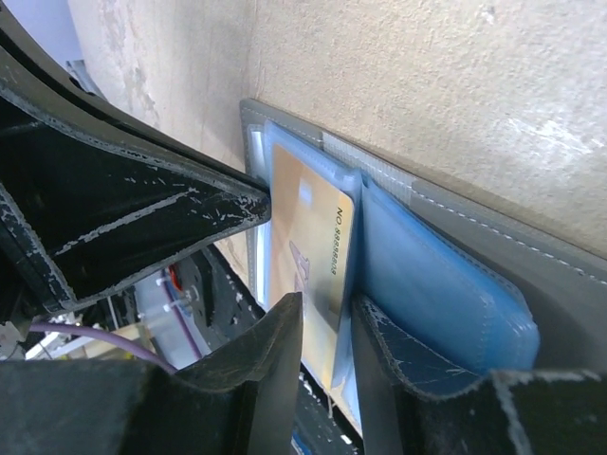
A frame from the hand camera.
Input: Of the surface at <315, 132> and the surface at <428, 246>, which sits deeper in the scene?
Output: the surface at <315, 132>
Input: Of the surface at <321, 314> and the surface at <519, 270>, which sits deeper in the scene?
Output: the surface at <321, 314>
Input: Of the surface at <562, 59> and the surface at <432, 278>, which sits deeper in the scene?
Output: the surface at <432, 278>
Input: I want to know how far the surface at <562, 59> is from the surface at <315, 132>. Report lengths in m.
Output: approximately 0.082 meters
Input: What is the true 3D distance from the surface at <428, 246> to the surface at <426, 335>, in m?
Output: approximately 0.025 meters
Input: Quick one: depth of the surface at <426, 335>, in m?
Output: approximately 0.109 meters
